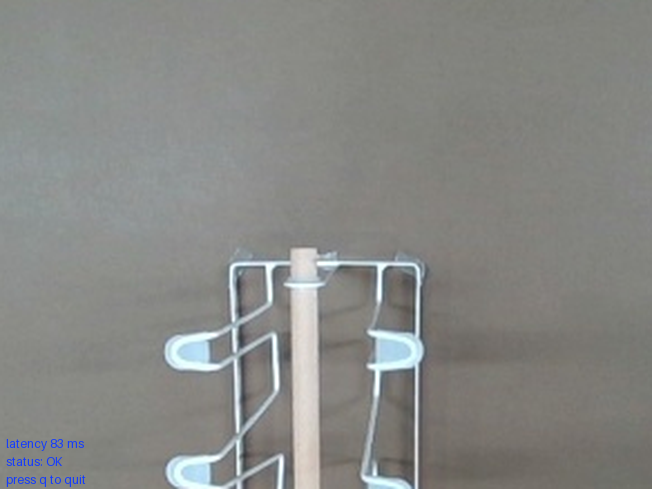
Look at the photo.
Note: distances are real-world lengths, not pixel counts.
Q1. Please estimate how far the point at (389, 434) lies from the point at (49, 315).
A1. About 25.9 centimetres.

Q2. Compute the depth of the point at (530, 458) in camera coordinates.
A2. About 60.6 centimetres.

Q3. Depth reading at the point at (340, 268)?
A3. About 61.3 centimetres.

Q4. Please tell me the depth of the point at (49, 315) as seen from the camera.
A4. About 62.9 centimetres.

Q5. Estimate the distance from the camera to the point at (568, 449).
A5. About 60.4 centimetres.

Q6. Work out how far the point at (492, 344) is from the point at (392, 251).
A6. About 9.7 centimetres.

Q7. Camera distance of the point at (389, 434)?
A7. About 61.1 centimetres.

